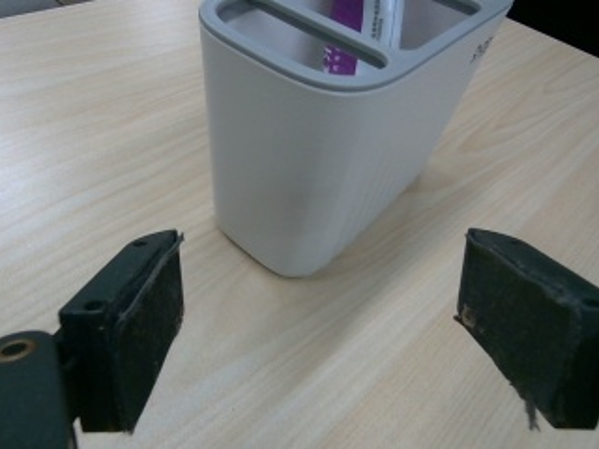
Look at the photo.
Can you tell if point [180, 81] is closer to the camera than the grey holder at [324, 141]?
no
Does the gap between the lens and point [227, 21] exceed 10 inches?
no
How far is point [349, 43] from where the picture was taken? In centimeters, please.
about 14.5 centimeters
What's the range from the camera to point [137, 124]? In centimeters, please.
about 27.1 centimeters
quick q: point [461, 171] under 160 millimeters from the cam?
no
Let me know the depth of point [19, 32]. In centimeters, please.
about 32.8 centimeters
